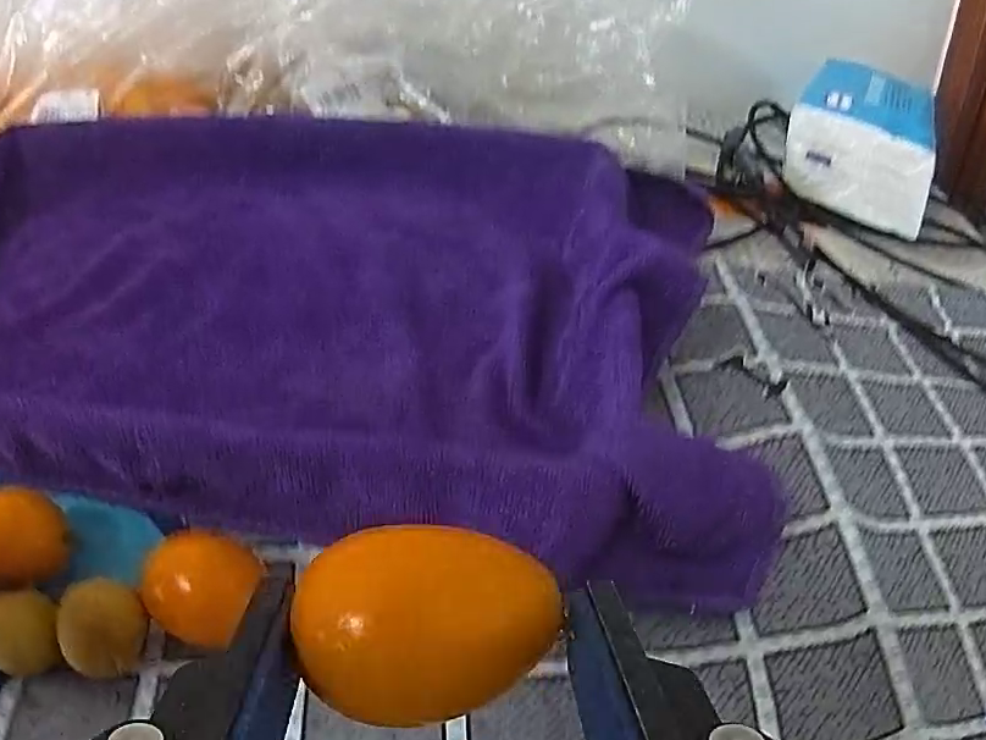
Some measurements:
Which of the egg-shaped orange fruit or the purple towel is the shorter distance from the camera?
The egg-shaped orange fruit.

